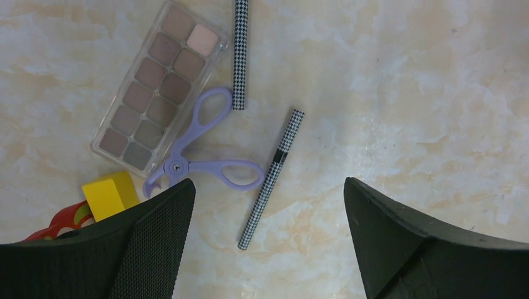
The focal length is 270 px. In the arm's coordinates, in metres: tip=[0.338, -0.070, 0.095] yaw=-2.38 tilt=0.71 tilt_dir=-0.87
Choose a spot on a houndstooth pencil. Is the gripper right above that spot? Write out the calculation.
Houndstooth pencil: pixel (281, 152)
Spot straight below the gripper: (264, 158)
Error right in the picture ≈ 0.013 m
Error up in the picture ≈ 0.005 m
Picture right, in the arm's axes = (cos(yaw), sin(yaw)) = (cos(-2.38), sin(-2.38)) = (-0.724, -0.690)
Picture up, in the arm's axes = (-sin(yaw), cos(yaw)) = (0.690, -0.724)
Move = error right × picture right + error up × picture up = 0.013 × (-0.724, -0.690) + 0.005 × (0.690, -0.724) = (-0.006, -0.013) m
New position = tip + move = (0.338, -0.070) + (-0.006, -0.013) = (0.332, -0.083) m
Distance to move = √((-0.006)² + (-0.013)²) = 0.014 m
Lined up (within 0.02 m)? 0.014 < 0.02, so yes
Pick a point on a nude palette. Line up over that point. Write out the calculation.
Nude palette: pixel (184, 46)
Spot straight below the gripper: (264, 158)
Error right in the picture ≈ -0.061 m
Error up in the picture ≈ 0.087 m
Picture right, in the arm's axes = (cos(yaw), sin(yaw)) = (cos(-2.38), sin(-2.38)) = (-0.724, -0.690)
Picture up, in the arm's axes = (-sin(yaw), cos(yaw)) = (0.690, -0.724)
Move = error right × picture right + error up × picture up = -0.061 × (-0.724, -0.690) + 0.087 × (0.690, -0.724) = (0.104, -0.021) m
New position = tip + move = (0.338, -0.070) + (0.104, -0.021) = (0.442, -0.091) m
Distance to move = √(0.104² + (-0.021)²) = 0.106 m
Already lined up (within 0.02 m)? 0.106 ≥ 0.02, so no
